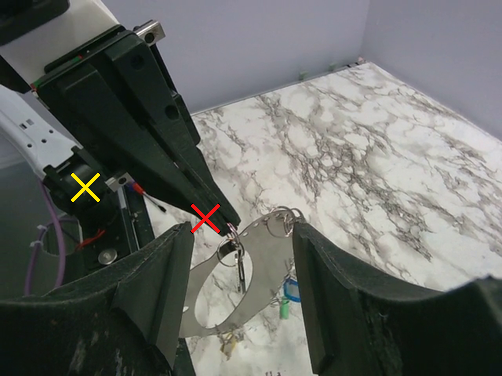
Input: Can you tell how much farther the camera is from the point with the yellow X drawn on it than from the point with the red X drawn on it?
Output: 10.0 inches.
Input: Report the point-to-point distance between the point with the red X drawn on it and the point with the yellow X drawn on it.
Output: 13.2 inches.
